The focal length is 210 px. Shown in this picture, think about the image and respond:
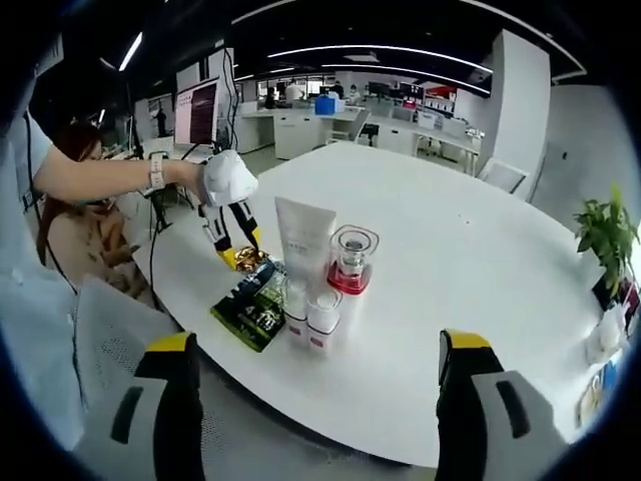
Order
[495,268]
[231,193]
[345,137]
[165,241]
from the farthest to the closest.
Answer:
[345,137]
[165,241]
[495,268]
[231,193]

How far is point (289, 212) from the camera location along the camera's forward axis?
0.184 metres

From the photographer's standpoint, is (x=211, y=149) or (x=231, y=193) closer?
(x=231, y=193)

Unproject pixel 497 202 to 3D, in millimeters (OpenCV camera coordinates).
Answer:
(740, -153, 631)

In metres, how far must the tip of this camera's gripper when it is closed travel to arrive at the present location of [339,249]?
0.071

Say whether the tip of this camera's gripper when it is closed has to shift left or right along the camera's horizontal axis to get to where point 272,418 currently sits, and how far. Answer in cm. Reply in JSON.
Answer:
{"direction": "left", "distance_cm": 6.5}

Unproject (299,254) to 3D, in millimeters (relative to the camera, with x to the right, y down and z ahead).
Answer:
(-18, 13, 199)

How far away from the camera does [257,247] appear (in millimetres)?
395

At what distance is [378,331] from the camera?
0.889 feet

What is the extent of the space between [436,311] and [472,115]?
17.463ft

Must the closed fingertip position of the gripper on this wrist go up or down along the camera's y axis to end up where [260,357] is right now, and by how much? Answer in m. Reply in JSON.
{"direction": "down", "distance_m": 0.099}

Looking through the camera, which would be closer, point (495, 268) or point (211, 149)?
point (495, 268)

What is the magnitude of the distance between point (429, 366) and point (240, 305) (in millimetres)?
290

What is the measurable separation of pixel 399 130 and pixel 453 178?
154.8 cm

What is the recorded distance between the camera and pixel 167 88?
110.62 inches

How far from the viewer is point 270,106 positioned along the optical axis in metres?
3.507

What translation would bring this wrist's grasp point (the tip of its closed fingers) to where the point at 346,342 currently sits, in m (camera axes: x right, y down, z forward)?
(0.026, 0.083, 0.132)

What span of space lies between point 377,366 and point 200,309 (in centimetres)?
27.7

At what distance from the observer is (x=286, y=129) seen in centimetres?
266.2

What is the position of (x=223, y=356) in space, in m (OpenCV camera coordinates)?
(-0.129, 0.158, 0.234)

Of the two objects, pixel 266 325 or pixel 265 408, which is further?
pixel 266 325

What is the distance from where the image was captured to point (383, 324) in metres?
0.279

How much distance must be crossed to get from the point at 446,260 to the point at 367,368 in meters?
0.283

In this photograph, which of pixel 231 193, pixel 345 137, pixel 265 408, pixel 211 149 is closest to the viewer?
pixel 265 408

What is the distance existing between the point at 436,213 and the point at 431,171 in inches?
16.20

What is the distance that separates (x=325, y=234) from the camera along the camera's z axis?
17.9cm

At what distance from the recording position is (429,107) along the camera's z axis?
12.275ft
